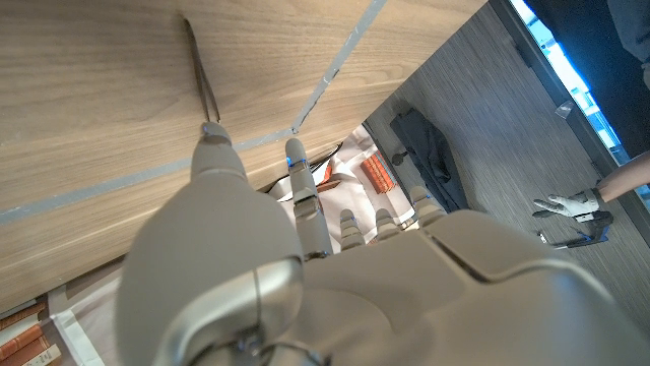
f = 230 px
Q: Any tweezer in view?
A: yes
